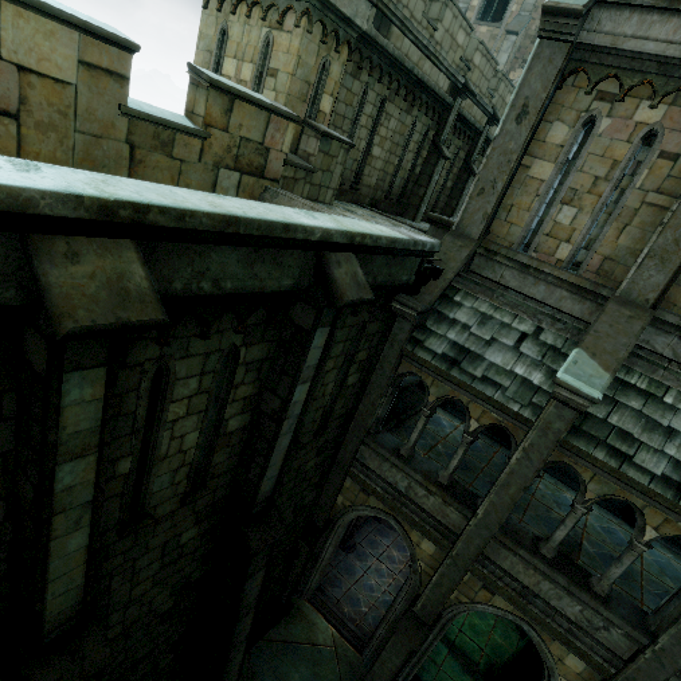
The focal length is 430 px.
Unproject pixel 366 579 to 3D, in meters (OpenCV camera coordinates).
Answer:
(0.81, 7.79, 13.52)

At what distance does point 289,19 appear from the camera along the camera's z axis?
9858 millimetres

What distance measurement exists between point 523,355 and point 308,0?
27.9ft

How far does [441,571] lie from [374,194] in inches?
453

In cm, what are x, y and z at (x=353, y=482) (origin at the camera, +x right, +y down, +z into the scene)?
(30, 346, 1020)

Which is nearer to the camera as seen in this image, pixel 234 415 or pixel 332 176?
pixel 234 415

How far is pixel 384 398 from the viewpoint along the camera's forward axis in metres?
9.57

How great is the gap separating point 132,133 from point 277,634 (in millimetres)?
11743

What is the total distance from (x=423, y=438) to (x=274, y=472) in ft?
21.4

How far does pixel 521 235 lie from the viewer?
8.71 meters

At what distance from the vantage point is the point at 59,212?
273cm

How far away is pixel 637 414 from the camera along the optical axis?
7.33 meters

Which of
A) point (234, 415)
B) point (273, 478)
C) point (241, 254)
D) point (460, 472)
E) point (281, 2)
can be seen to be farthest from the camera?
point (460, 472)

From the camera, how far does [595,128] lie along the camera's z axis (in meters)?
7.90

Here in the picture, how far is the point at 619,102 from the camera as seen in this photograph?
771 cm

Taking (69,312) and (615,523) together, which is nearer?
(69,312)

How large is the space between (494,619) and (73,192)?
651 inches

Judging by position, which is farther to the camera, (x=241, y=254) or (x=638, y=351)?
(x=638, y=351)

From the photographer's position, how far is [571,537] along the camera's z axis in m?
10.5

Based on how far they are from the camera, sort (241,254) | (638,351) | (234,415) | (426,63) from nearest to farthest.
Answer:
(241,254) < (234,415) < (638,351) < (426,63)

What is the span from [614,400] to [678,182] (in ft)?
12.0

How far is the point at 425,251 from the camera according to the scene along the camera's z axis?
7783mm

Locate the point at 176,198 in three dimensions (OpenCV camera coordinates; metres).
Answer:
(-1.42, -1.21, 3.71)
